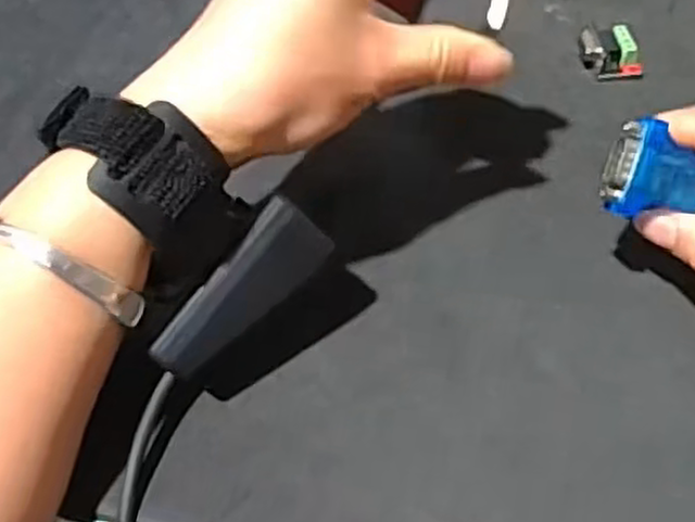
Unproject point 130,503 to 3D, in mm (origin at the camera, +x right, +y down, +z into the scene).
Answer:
(-70, 78, 256)

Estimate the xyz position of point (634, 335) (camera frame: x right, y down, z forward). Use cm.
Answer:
(11.4, 3.0, 31.4)

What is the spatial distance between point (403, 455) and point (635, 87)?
24.5cm

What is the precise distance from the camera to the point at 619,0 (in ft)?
1.511

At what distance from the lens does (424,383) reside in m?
0.296

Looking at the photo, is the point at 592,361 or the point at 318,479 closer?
the point at 318,479

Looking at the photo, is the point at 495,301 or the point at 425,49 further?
the point at 495,301

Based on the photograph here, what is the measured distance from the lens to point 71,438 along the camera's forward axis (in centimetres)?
24.6

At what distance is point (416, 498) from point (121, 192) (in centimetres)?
13.9

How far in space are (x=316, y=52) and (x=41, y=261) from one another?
0.102m

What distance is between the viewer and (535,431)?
0.283 meters

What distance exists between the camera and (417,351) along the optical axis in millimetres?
304

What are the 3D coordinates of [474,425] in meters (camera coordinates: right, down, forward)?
(0.046, 0.059, 0.285)

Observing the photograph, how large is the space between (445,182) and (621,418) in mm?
132

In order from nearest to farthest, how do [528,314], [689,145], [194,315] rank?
1. [194,315]
2. [689,145]
3. [528,314]

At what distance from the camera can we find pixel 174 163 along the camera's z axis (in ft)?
0.757

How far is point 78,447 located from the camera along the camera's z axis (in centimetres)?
25.5

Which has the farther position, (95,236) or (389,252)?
(389,252)

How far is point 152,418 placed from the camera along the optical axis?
0.872 ft

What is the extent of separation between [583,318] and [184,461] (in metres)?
0.165

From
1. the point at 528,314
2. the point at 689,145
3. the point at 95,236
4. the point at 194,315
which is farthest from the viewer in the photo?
the point at 528,314

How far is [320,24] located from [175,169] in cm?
6.4

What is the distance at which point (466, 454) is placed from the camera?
0.278 metres
